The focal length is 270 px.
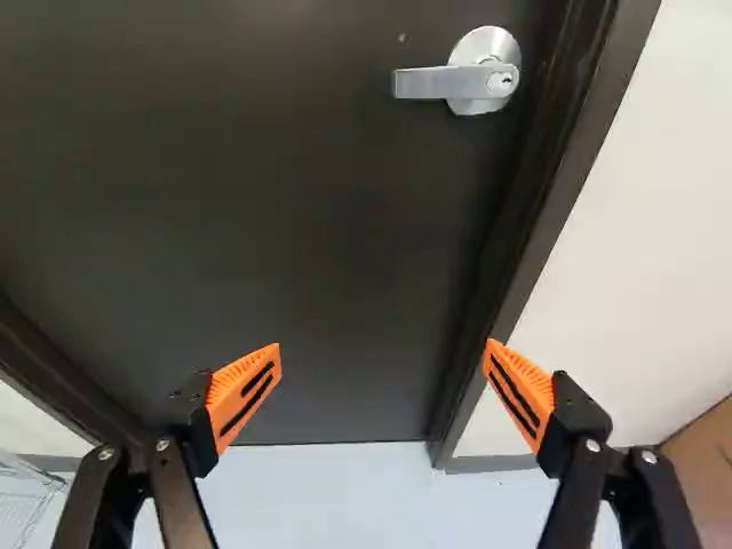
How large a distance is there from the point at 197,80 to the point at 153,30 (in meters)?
0.056

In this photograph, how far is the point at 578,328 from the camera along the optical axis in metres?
0.493

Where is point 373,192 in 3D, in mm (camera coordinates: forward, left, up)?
(393, 4, 134)

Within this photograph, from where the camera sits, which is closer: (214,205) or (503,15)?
(503,15)

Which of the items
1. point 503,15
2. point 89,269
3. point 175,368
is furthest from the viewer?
point 175,368

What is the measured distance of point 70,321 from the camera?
550 mm

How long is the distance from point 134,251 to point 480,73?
55.2 cm

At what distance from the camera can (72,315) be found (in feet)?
1.765

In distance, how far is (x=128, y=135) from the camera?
1.112ft

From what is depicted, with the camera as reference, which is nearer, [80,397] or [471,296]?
[471,296]

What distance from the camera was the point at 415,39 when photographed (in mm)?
290

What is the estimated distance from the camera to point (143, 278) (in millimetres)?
483

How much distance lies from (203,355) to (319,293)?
1.132 ft

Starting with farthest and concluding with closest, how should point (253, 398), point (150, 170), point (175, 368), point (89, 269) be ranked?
1. point (175, 368)
2. point (89, 269)
3. point (150, 170)
4. point (253, 398)

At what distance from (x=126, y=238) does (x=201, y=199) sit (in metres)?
0.159

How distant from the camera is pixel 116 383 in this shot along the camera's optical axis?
695mm

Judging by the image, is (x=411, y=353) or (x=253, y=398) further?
(x=411, y=353)

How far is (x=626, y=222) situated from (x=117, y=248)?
2.479ft

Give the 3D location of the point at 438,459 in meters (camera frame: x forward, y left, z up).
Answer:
(0.840, -0.192, -0.533)

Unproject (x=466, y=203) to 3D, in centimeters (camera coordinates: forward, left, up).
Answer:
(40.7, -13.4, 12.4)

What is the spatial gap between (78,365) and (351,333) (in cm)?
67.7

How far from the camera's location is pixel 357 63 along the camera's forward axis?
30.2 cm

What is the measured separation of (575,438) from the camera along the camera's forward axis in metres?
0.109
